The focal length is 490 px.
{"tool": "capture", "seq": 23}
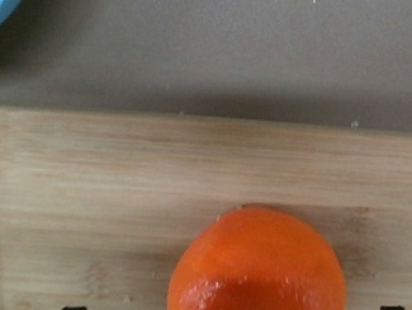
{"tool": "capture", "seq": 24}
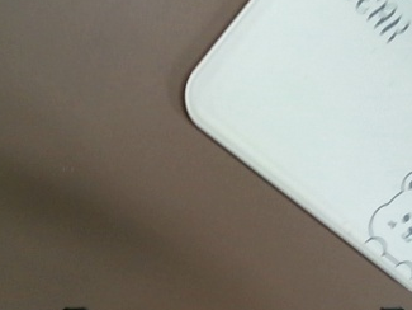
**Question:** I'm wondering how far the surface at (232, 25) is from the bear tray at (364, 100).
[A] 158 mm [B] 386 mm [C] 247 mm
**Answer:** [A]

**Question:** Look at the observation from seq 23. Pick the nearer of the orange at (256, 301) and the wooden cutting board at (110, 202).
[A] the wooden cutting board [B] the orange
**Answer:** [B]

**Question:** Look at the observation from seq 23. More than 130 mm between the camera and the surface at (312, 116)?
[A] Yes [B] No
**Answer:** [A]

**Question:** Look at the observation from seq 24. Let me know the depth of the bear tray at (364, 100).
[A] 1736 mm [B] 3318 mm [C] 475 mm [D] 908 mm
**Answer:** [C]

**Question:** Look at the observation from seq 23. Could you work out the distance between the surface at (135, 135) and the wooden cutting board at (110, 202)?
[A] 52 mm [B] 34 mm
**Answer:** [B]

